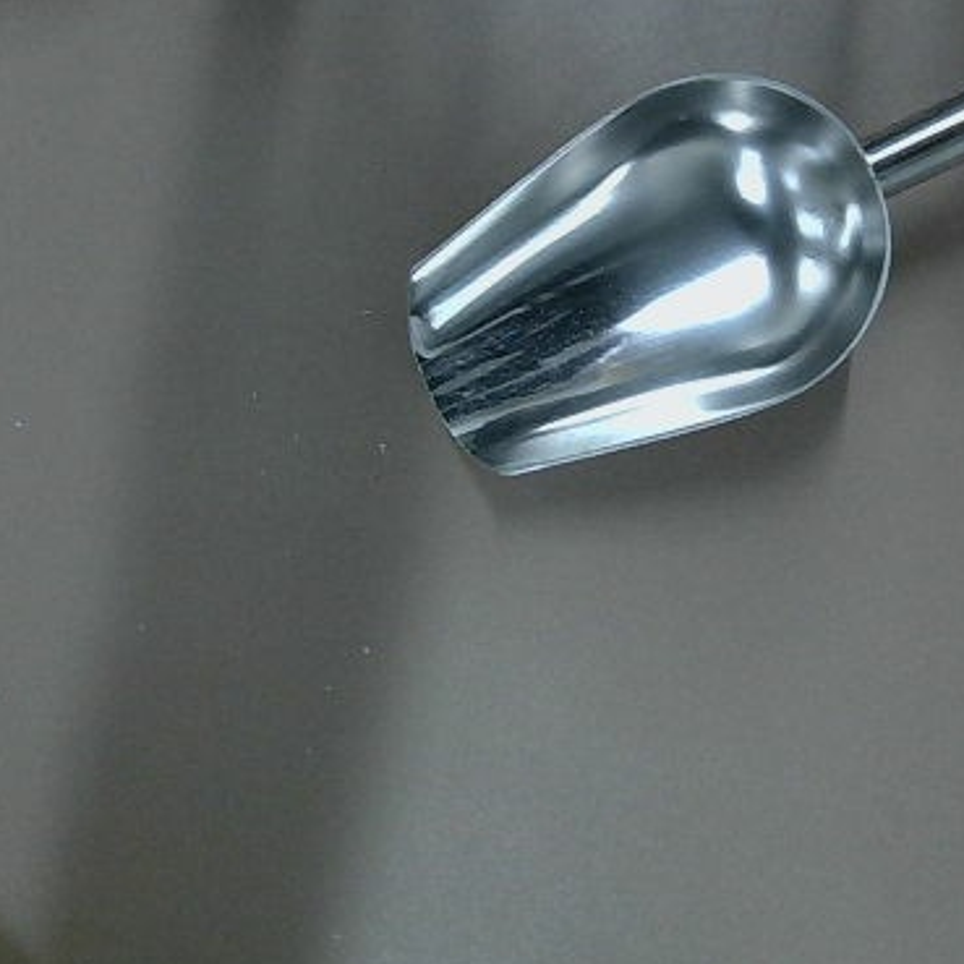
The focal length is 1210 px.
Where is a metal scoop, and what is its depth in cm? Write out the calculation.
Position in the image: (654, 280)
Endpoints: (764, 80), (853, 347)
Apparent size = sqrt((853 - 764)**2 + (347 - 80)**2) = 281 px
Real size ~ 8.0 cm
Depth = focal length * real size / apparent size = 1210 * 8.0 / 281 = 34.4 cm
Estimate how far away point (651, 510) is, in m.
0.378
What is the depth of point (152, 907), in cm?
36.9
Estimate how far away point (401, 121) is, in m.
0.388
